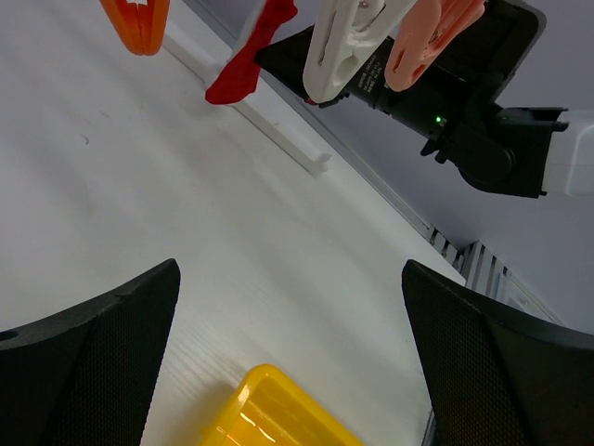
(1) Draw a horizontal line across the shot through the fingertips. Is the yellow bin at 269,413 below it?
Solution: Yep.
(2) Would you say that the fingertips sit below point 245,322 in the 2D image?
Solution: Nope.
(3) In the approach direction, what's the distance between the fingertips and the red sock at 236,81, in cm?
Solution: 30.7 cm from the fingertips.
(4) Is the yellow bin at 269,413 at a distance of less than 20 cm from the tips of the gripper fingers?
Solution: Nope
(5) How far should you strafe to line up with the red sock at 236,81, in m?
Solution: Maybe 0.064 m to the left.
